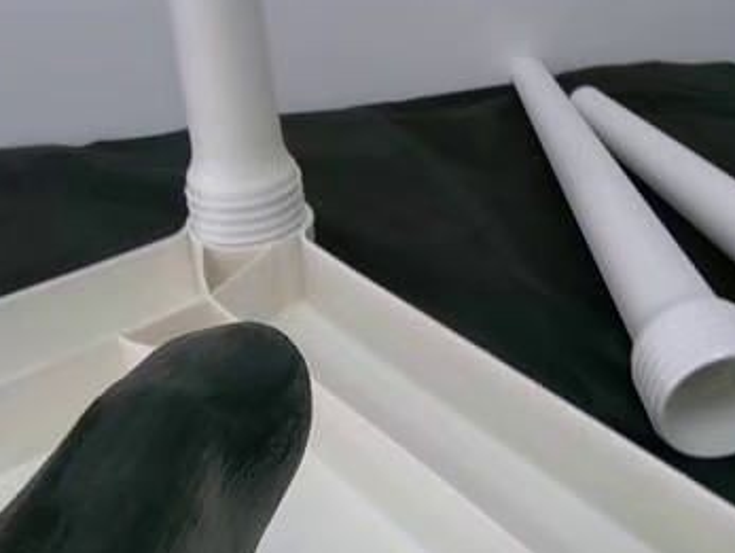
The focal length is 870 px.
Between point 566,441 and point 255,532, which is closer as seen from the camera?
point 255,532

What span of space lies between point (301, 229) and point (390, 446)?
12.1 centimetres

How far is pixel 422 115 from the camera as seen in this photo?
1.967 feet

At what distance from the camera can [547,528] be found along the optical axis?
0.26m

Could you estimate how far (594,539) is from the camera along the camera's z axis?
25.0 cm

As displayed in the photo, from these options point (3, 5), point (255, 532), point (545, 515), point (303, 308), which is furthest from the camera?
point (3, 5)

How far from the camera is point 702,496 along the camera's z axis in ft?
0.73

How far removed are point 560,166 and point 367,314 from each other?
19.6 centimetres

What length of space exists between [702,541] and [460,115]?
0.42 m

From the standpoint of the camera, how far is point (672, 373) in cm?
27.4

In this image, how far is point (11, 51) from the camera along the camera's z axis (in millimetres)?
519

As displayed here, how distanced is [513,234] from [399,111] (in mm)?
196

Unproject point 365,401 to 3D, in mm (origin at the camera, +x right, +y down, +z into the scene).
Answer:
(0, 46, 320)

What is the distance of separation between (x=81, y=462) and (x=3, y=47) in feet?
1.65

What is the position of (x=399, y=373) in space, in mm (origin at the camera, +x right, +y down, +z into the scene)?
(12, 37, 326)

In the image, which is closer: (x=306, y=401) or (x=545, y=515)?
(x=306, y=401)

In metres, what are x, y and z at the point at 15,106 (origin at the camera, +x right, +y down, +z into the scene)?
(-0.204, -0.099, 0.531)

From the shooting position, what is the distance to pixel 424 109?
0.61 metres

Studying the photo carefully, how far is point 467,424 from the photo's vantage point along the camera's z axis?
29.6cm

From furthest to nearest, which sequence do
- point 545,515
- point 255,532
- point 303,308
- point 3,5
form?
point 3,5
point 303,308
point 545,515
point 255,532

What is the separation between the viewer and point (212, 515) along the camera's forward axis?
0.07 m

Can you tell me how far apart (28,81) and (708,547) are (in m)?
0.46

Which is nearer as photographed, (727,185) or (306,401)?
(306,401)
